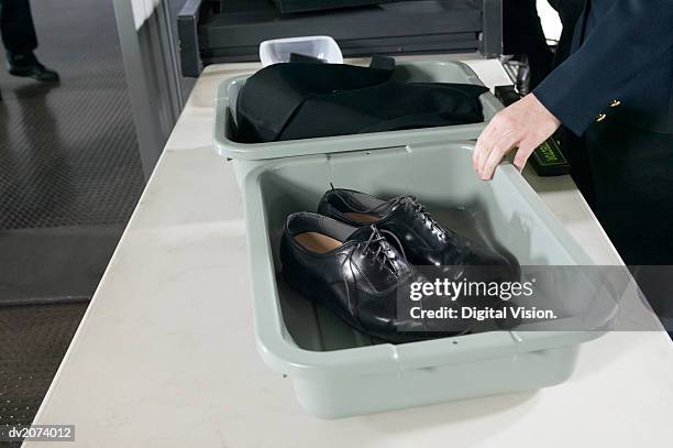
1. Of the folded black jacket seen at [345, 102] and the pair of black shoes, which lies nearer to the camera?
It looks like the pair of black shoes is nearer.
2. What's the range from the camera to the black leather dress shoe seen at [417, 235] (m)?
Maybe 1.35 m.
3. What's the depth of the white object in bin in this frame (m)?
I'd estimate 2.07 m.
4. I need the length of the white object in bin. Measure in m.
It's 0.16 m long.
5. Tell which of the pair of black shoes and the folded black jacket seen at [345, 102] is physically bigger.
the folded black jacket
